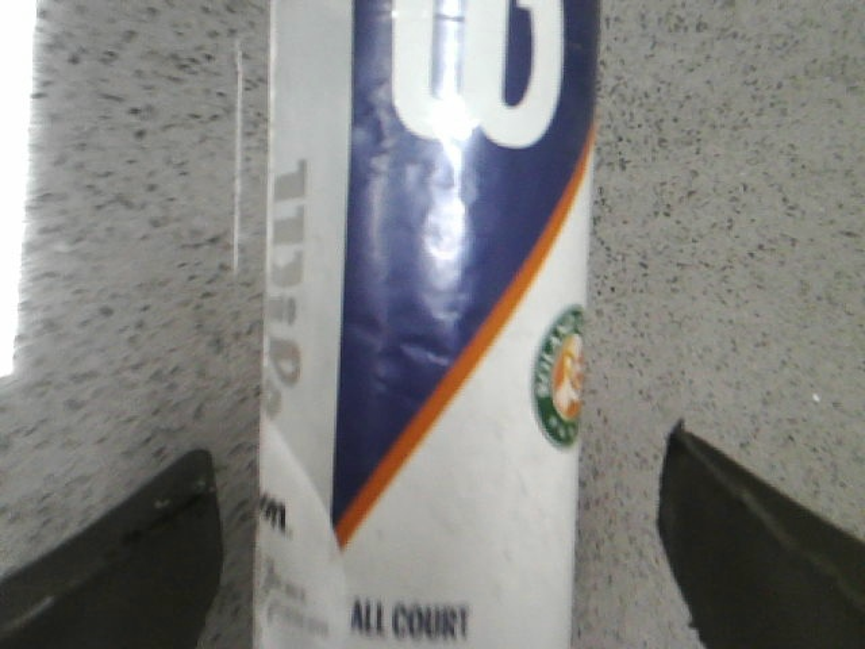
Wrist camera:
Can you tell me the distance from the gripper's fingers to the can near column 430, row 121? approx. 2.7 in
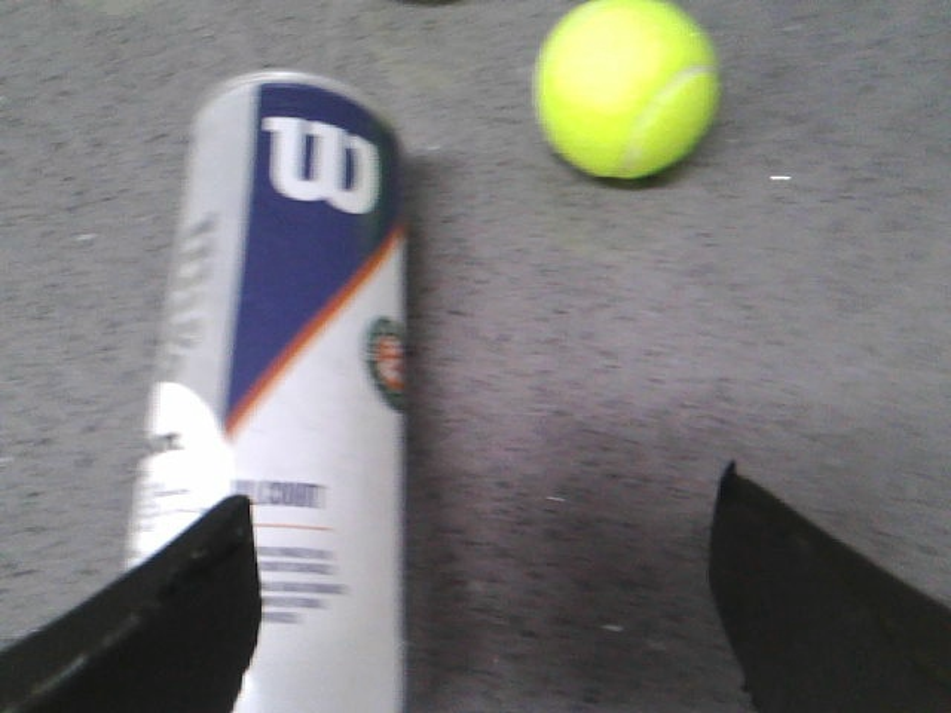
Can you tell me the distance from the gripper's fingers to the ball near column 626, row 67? approx. 7.9 in
